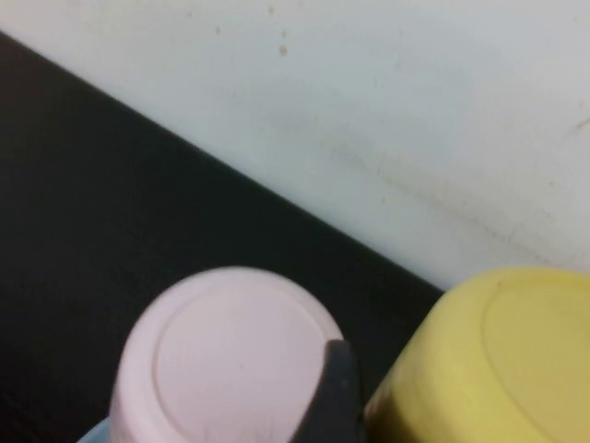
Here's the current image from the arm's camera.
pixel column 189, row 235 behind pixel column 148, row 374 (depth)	176 mm
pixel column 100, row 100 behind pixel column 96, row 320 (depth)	99 mm
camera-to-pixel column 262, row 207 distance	338 mm
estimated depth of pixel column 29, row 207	311 mm
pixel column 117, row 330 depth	275 mm
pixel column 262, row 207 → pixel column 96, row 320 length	116 mm
